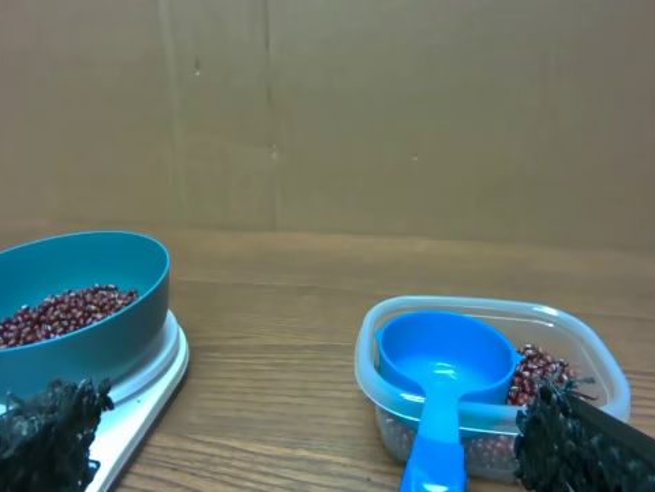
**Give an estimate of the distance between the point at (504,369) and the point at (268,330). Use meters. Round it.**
0.23

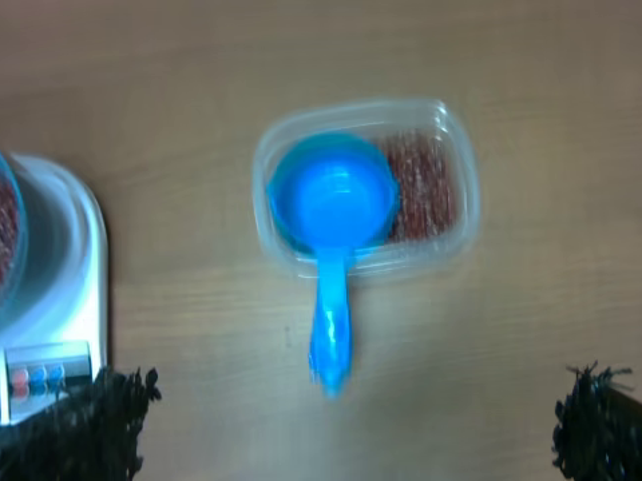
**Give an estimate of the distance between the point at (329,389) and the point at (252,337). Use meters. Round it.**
0.08

